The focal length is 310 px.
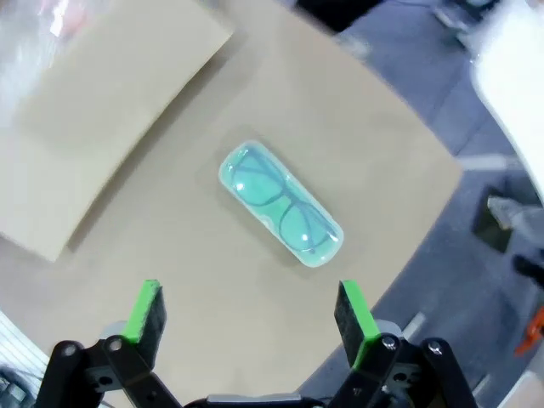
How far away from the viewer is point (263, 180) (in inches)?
12.82

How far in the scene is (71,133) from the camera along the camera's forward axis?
25.3 centimetres

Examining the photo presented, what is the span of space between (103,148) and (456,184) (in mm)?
460

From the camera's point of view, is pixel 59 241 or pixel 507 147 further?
pixel 507 147

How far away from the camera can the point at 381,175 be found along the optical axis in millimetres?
374

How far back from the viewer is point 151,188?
334mm

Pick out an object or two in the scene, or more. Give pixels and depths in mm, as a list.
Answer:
- mint green case (282, 206): 329 mm

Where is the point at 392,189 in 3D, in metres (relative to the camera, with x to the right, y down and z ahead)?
(0.155, -0.026, 0.378)

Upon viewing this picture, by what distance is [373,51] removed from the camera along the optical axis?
1.26 m

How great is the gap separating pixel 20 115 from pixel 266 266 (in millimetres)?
320

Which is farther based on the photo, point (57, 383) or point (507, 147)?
point (507, 147)

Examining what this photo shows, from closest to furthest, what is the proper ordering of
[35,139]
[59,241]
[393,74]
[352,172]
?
[35,139] → [59,241] → [352,172] → [393,74]

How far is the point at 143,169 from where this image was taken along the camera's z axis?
33.0 centimetres

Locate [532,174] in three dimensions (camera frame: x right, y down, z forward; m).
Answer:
(0.499, -0.069, 0.436)

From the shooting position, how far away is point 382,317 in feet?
4.38

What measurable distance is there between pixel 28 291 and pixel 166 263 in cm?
21.9

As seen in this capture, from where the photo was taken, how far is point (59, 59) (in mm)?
218

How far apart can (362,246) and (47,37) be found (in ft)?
1.67
